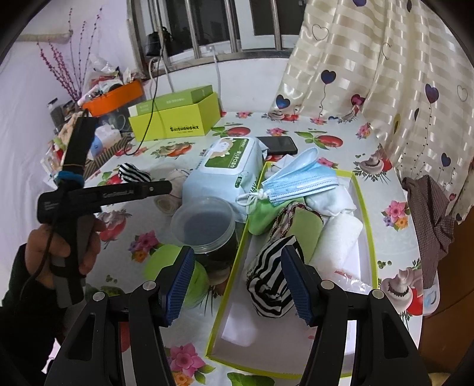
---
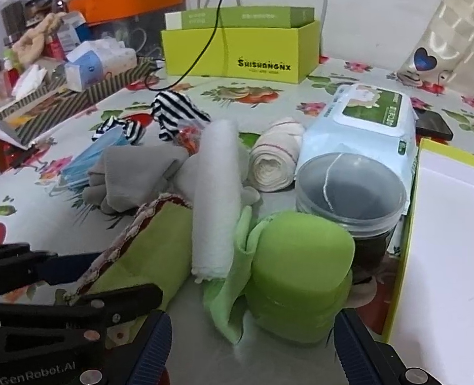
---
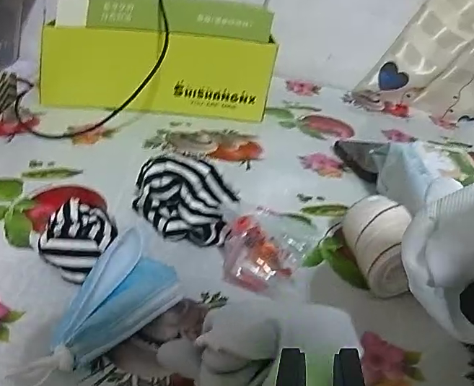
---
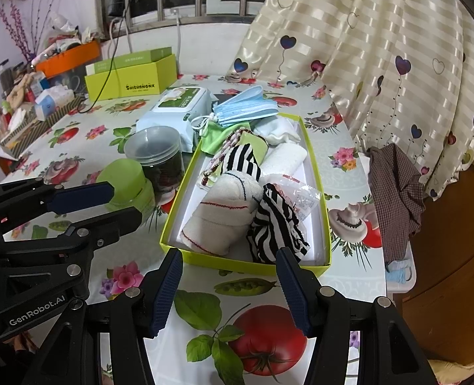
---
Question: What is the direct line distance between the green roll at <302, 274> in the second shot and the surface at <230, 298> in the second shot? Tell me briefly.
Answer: Best guess: 3.7 centimetres.

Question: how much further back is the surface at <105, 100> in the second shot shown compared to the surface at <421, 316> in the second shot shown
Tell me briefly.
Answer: My estimate is 34.8 centimetres.

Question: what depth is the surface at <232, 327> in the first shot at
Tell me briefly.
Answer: Approximately 15.4 centimetres.

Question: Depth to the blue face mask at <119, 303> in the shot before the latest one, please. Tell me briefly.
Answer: It's about 22.1 centimetres away.

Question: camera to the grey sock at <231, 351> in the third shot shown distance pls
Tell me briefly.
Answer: Roughly 18.5 centimetres.

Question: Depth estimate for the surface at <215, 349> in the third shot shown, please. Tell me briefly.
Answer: 18.9 centimetres or so.

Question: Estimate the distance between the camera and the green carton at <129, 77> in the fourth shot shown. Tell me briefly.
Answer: It's roughly 44.0 centimetres from the lens.

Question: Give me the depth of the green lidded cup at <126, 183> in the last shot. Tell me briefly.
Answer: That's 17.1 centimetres.

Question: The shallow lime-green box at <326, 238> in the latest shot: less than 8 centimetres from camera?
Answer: Nope

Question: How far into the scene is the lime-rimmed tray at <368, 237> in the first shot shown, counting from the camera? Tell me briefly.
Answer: 17.5 centimetres from the camera.

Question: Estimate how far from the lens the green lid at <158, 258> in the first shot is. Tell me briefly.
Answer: About 15.7 centimetres.

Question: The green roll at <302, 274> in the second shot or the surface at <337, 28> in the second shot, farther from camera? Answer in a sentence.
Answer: The surface at <337, 28> in the second shot is more distant.

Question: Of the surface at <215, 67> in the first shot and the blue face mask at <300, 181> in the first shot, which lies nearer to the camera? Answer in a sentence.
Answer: The blue face mask at <300, 181> in the first shot is in front.

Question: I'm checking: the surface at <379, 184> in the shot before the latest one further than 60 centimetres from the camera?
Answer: Nope

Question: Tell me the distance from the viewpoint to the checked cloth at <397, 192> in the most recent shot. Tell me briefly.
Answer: I'd say 43.2 centimetres.

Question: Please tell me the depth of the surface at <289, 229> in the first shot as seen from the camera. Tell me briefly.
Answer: I'd estimate 18.3 centimetres.

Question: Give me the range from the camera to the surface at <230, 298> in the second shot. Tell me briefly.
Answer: The depth is 14.3 centimetres.

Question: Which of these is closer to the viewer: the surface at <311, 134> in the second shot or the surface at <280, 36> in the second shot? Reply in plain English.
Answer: The surface at <311, 134> in the second shot, by the look of it.

